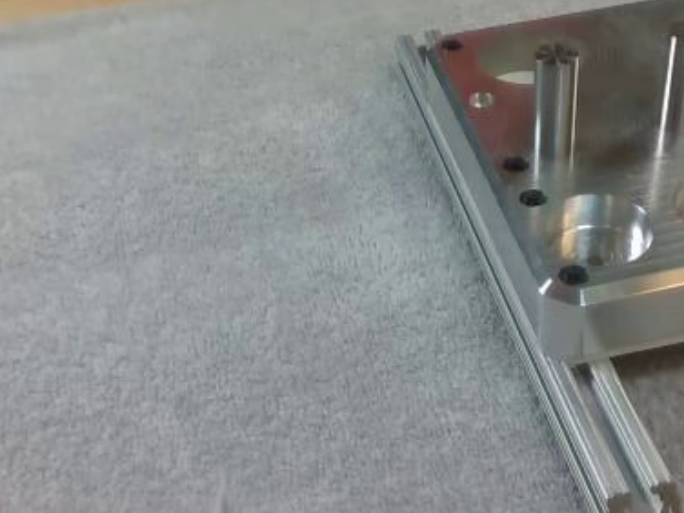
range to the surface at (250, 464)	0.39 m
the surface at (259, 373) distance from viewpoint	0.43 m
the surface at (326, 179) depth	0.51 m
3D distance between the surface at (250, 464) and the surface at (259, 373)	0.04 m
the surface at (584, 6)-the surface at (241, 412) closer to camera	The surface at (241, 412)
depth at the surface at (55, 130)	0.56 m
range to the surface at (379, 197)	0.50 m
